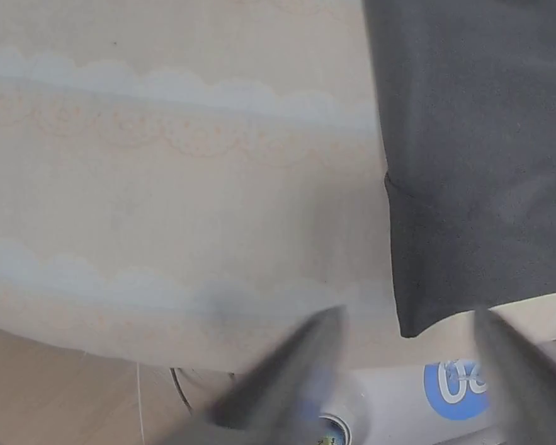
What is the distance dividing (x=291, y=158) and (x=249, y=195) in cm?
2.1

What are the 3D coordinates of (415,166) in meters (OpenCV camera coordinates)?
(0.054, -0.021, 0.121)

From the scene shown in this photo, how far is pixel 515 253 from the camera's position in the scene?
11.8cm

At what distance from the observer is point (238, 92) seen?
0.13m

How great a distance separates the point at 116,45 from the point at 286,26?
0.08 metres

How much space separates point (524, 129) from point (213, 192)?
0.14 metres

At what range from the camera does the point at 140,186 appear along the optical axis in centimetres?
12.6

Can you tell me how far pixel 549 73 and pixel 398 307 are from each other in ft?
0.49

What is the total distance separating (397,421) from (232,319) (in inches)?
9.46

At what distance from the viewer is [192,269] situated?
127mm

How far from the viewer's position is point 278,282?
0.13 meters

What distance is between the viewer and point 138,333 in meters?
0.14

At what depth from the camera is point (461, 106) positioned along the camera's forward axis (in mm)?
119

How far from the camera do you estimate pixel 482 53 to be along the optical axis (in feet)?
0.40

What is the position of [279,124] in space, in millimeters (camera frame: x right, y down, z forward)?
(-1, -38, 130)

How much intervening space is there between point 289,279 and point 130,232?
0.06 meters

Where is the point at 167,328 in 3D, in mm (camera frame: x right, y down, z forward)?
(-44, 41, 134)

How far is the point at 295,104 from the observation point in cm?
13.1
